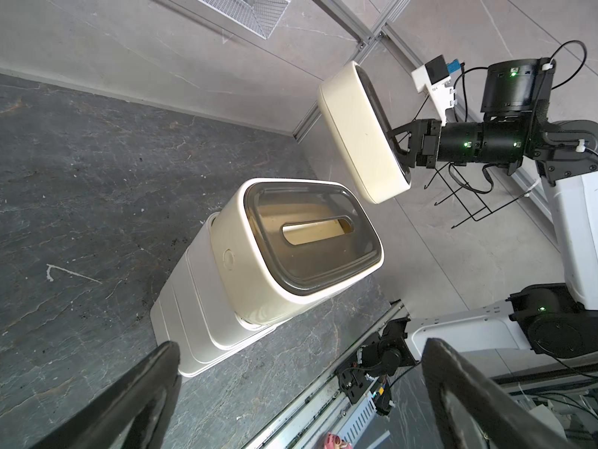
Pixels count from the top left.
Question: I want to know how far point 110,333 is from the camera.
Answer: about 36.0 centimetres

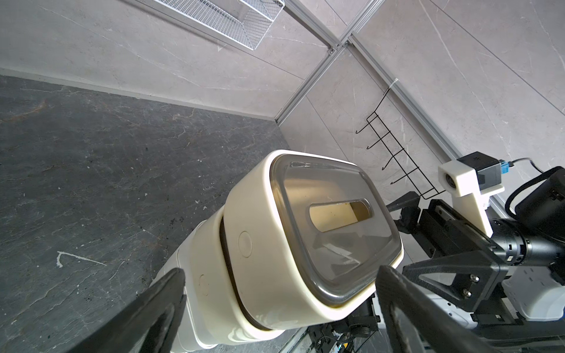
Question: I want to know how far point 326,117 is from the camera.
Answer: about 89.5 centimetres

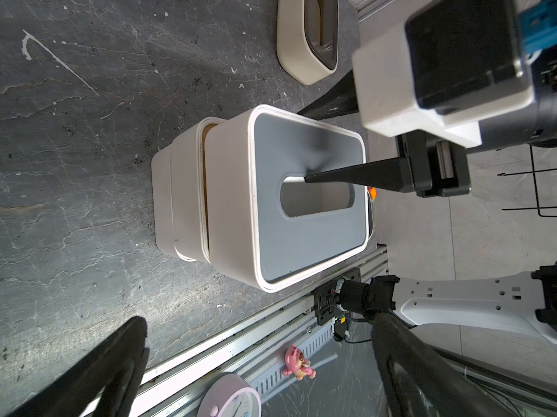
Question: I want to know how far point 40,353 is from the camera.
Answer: about 19.6 centimetres

